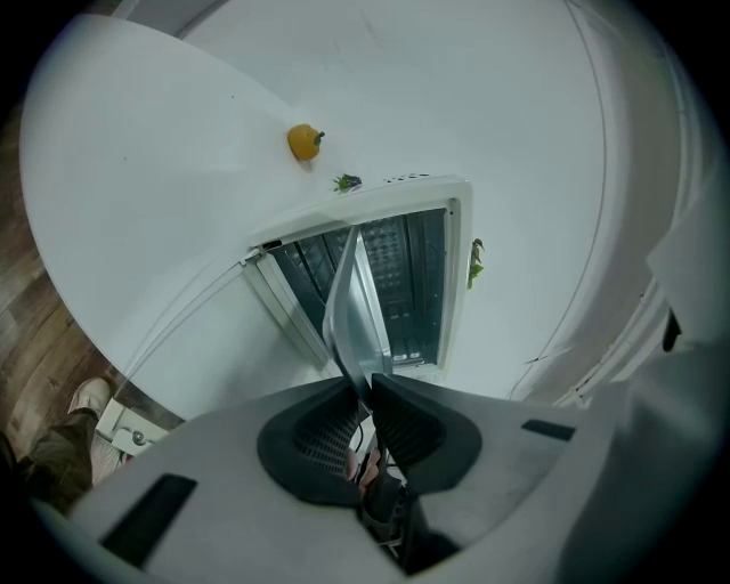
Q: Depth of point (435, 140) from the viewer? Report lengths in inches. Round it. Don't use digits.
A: sixteen inches
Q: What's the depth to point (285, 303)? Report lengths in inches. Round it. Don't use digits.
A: nine inches
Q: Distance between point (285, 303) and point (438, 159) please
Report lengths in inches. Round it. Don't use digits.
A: twenty-three inches
